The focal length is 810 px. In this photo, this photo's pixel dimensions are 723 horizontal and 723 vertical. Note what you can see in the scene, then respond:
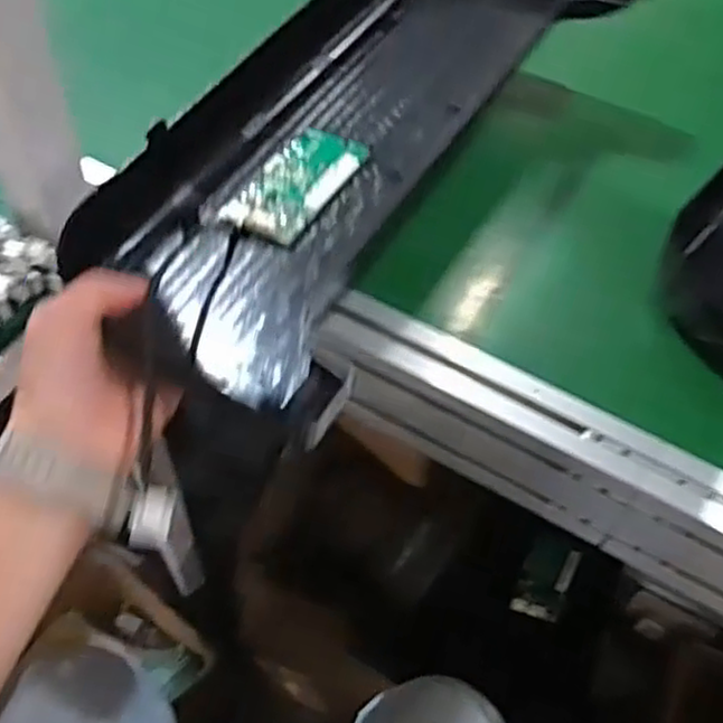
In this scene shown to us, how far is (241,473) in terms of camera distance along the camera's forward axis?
109.2cm

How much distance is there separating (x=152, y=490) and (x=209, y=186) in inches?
10.12

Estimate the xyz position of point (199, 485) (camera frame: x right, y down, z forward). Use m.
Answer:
(-0.217, 0.166, 1.080)

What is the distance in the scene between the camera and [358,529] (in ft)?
3.709

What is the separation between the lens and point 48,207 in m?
0.521

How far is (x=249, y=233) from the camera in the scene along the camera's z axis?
0.491 metres

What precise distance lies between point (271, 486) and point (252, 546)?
0.088 meters

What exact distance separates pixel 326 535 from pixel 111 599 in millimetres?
338

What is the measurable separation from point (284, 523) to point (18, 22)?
776 mm

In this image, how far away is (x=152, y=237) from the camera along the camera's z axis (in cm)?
48.9

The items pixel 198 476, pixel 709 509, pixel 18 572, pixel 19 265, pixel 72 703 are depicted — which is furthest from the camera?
pixel 198 476

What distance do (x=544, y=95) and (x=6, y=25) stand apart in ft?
1.348

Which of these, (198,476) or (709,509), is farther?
(198,476)

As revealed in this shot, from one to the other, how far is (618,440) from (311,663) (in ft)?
2.362

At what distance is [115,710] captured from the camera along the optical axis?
1.931 feet

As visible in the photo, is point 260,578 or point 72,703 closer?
point 72,703

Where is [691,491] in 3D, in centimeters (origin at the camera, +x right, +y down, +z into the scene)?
(19.5, 7.7, 47.0)

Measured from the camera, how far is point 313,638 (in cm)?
107.8

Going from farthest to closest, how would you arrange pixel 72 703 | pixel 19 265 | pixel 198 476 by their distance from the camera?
1. pixel 198 476
2. pixel 72 703
3. pixel 19 265

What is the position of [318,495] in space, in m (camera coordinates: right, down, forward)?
(-0.061, 0.190, 1.135)

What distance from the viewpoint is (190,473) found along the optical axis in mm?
1072

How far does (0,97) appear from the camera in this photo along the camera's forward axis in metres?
0.473

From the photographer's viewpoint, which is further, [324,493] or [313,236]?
[324,493]
